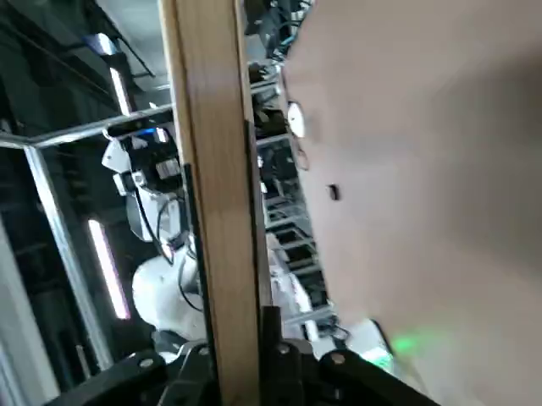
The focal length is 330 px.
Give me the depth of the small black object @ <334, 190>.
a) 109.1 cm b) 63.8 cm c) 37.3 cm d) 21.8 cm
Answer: a
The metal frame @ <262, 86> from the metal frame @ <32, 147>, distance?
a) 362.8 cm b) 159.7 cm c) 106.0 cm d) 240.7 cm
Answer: c
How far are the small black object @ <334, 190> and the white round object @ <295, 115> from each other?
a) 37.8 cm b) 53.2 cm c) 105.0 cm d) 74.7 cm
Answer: a
